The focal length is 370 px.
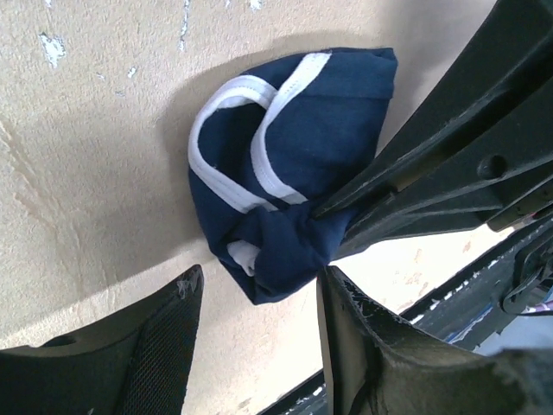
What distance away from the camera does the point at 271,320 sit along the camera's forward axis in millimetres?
212

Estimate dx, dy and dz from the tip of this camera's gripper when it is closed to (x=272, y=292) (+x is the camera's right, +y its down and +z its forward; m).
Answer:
(0.002, 0.008, 0.001)

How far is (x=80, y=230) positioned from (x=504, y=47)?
156 mm

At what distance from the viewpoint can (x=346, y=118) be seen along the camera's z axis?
17.0cm

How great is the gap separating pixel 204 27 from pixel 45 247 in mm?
96

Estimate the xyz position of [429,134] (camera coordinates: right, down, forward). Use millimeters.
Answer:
(58, -27, 138)

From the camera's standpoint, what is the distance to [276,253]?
149 millimetres

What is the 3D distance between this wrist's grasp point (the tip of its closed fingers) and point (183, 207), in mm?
44

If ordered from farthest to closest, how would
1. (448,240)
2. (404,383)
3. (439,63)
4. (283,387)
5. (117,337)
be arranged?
(448,240) > (283,387) > (439,63) > (117,337) > (404,383)

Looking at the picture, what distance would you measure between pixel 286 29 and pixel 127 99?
6.9cm

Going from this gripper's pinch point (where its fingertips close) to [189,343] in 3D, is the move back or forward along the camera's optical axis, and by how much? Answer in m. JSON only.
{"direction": "back", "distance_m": 0.032}

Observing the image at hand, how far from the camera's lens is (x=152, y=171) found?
0.14 meters

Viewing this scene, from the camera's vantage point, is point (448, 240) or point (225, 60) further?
point (448, 240)

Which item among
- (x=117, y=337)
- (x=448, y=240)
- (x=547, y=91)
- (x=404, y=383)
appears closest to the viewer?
(x=404, y=383)

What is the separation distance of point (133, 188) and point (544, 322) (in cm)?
62.0

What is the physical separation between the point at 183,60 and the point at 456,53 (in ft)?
0.54

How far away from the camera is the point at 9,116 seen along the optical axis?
11.3cm

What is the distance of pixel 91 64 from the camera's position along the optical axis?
0.12 meters

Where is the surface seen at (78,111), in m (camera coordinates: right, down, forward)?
(-0.064, -0.031, 0.122)

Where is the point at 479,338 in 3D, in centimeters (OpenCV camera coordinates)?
(22.2, 14.3, 39.5)

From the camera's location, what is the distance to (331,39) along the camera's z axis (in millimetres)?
164

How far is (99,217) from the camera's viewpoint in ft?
0.45

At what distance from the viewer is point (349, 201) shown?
0.16m

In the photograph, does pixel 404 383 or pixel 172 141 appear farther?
pixel 172 141

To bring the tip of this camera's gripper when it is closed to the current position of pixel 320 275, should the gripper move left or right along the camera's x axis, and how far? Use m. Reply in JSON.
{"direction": "right", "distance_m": 0.021}

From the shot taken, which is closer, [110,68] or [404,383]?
[404,383]

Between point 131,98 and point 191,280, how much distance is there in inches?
2.58
